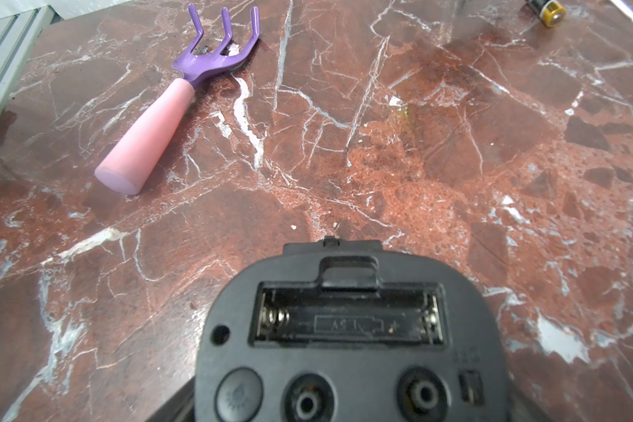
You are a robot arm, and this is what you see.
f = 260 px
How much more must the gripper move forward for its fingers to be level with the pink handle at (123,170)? 10.4 centimeters
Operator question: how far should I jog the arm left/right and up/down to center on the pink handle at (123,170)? left by 14.9 centimeters, up by 3.6 centimeters
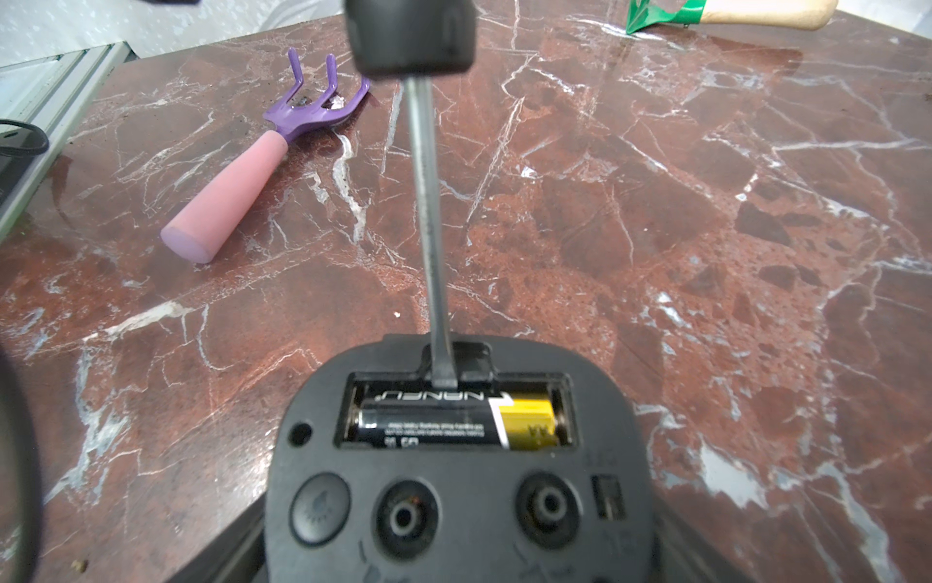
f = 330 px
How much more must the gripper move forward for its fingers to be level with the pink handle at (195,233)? 11.0 centimeters
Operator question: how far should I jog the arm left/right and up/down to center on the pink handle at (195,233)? left by 14.3 centimeters, up by 3.5 centimeters
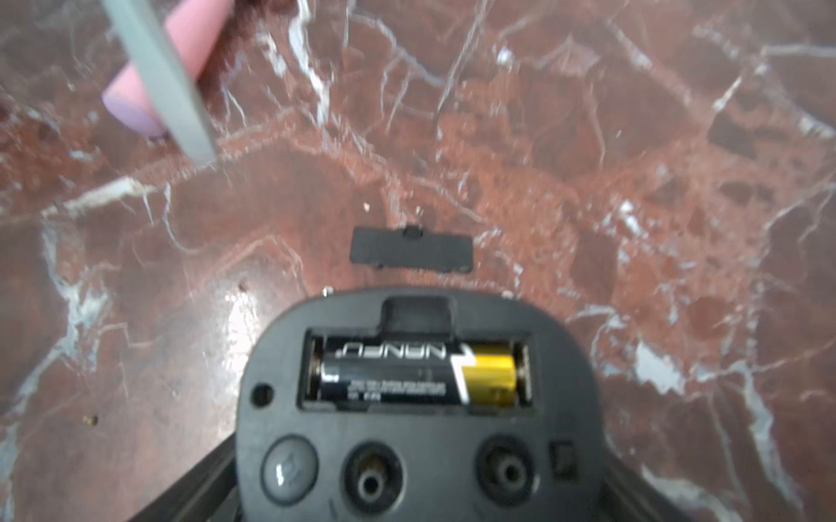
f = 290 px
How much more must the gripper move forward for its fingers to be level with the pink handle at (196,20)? 14.3 centimeters
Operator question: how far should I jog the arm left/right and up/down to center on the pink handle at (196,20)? left by 12.3 centimeters, up by 12.9 centimeters
